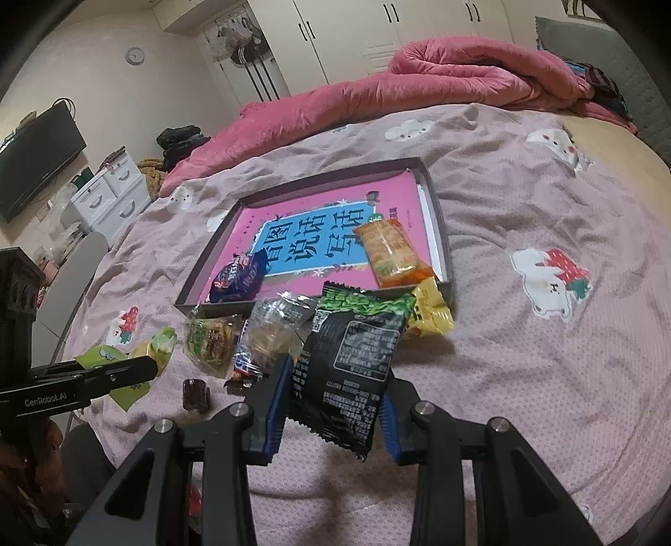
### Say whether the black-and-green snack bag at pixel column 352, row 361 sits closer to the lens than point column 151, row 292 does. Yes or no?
yes

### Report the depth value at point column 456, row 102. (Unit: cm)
51.7

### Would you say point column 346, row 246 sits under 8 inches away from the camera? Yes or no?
no

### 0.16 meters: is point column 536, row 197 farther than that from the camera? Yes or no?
yes

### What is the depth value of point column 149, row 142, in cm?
152.3

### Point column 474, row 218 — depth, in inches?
9.3

